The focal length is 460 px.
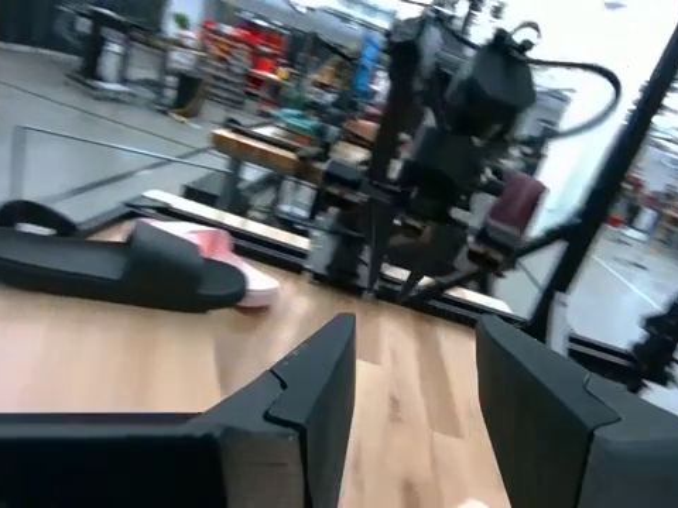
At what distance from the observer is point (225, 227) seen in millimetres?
850

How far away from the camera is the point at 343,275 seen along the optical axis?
79.3 centimetres

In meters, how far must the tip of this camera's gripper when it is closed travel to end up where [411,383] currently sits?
0.509

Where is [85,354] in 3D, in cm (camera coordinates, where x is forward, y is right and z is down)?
(40.6, -21.4, 8.6)

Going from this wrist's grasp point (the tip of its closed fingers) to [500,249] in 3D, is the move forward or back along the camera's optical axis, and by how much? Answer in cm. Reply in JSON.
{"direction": "forward", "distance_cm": 29.6}

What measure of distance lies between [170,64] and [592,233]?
5360 mm

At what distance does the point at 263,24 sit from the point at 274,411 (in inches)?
213.78

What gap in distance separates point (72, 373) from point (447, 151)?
0.365 m

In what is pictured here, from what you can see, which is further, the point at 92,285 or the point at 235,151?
the point at 235,151

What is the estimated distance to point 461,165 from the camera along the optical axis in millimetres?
410

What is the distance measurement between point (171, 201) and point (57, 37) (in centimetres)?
545.8

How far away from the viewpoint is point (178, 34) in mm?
5042

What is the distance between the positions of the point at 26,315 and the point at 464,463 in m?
0.447

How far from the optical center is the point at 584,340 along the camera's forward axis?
33.18 inches

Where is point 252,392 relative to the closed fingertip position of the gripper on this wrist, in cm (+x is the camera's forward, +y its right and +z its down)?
(-3.8, -3.3, 0.1)

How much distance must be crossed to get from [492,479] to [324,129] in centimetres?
185.1

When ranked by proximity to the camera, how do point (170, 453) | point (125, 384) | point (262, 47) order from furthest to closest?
point (262, 47) > point (125, 384) > point (170, 453)

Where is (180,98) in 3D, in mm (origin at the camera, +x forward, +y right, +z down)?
(5225, -1734, -1722)

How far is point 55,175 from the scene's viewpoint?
10.538ft

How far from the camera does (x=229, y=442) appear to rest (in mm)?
44

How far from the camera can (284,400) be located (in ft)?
0.220

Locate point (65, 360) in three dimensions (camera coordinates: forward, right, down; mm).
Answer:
(393, -222, 87)

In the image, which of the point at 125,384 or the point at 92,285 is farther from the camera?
the point at 92,285

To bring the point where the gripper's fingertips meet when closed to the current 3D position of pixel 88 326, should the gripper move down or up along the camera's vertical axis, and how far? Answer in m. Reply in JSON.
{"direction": "down", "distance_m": 0.047}

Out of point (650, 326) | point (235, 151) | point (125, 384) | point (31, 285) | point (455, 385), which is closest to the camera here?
point (125, 384)

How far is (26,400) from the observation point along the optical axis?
0.348m

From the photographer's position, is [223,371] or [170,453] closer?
[170,453]
